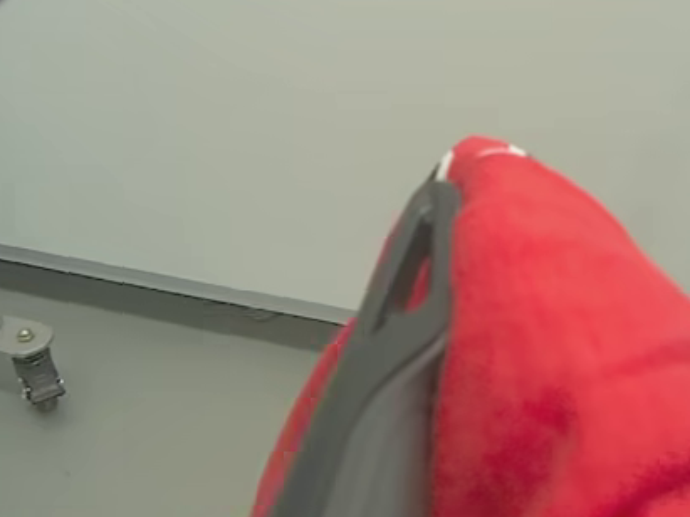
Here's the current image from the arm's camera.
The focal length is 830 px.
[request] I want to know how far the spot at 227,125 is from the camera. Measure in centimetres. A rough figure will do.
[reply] 78 cm
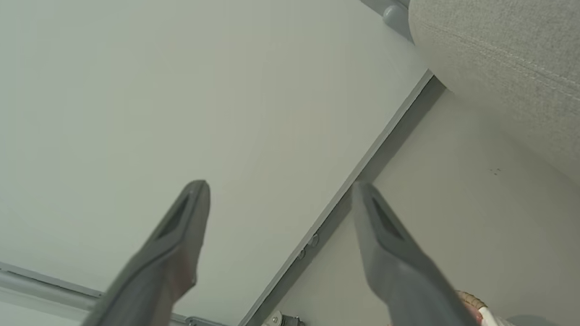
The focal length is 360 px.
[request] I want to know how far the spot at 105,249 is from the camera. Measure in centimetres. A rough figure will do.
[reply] 87 cm
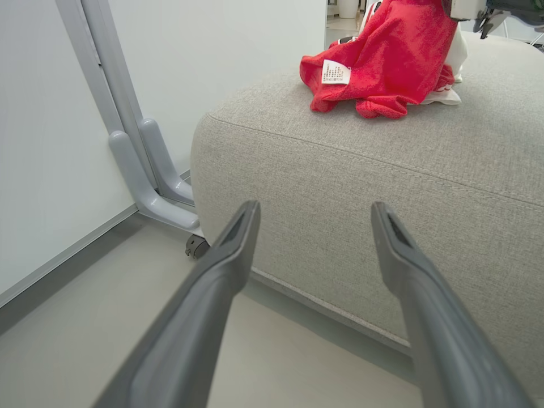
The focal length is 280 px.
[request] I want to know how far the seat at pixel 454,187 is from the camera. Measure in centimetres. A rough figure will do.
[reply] 22 cm
